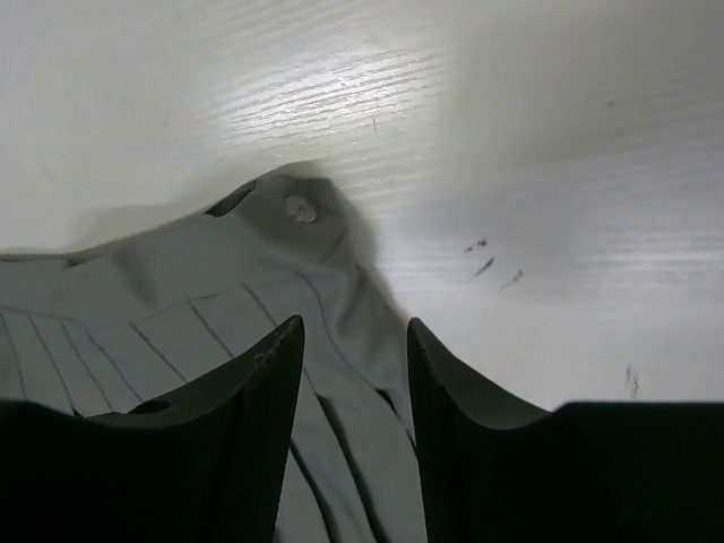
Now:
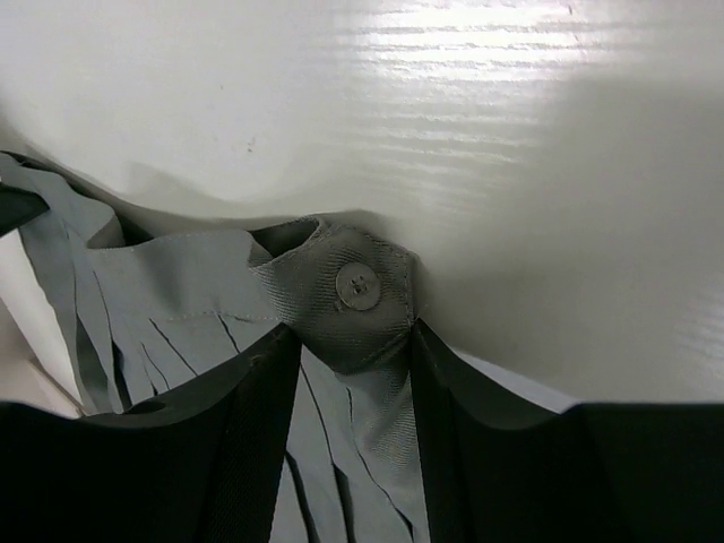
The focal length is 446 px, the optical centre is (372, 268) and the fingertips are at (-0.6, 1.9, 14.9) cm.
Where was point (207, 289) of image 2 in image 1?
[174, 277]
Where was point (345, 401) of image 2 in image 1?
[314, 300]
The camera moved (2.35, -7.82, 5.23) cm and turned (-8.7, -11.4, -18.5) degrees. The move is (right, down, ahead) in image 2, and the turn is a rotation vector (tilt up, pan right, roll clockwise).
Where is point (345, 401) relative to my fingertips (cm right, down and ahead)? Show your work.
Match in image 1: (314, 300)
Lens distortion: small
Corrected for the turn = (314, 300) rotated by (8.7, 11.4, 18.5) degrees = (405, 227)
Shift in y = 227 - 401 = -174 px
Pixels from centre = 227 - 268 = -41 px
Depth = (focal length * move down - pixels from centre * move ahead) / shift = (446 * (-7.82) - (-41) * 5.23) / (-174) = (-3487.72 - (-214.43)) / (-174) = -3273.29 / (-174) = 18.8 cm
Right of the camera = (x - centre x) * depth / focal length = (345 - 372) * 18.8 / 446 = -1.1 cm
Down from the camera = (y - centre y) * depth / focal length = (401 - 268) * 18.8 / 446 = 5.6 cm
From the fingertips = (right, down, depth) - fingertips = (-1.1, 5.6, 18.8) - (-0.6, 1.9, 14.9) = (-0.5, 3.7, 3.9) cm
Between the fingers? no
